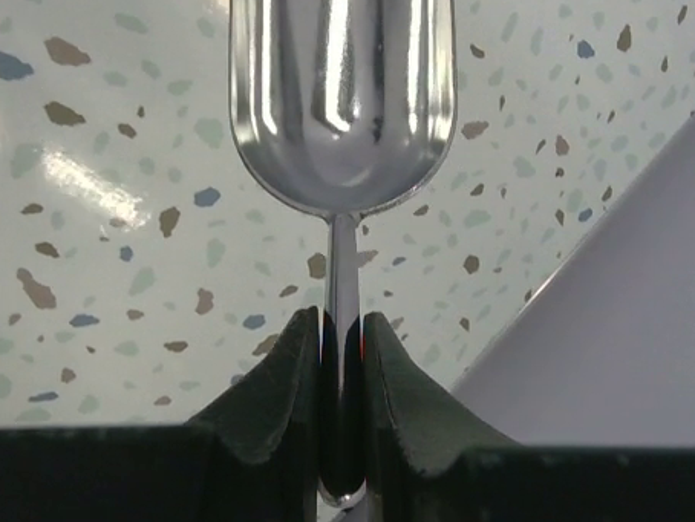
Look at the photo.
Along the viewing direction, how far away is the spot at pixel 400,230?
About 43.3 cm

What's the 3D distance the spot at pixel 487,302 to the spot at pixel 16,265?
About 35.5 cm

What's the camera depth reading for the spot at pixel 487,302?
About 51.3 cm

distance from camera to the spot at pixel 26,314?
About 34.1 cm

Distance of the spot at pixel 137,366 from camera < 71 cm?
Yes

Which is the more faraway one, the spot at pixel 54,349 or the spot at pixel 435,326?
The spot at pixel 435,326

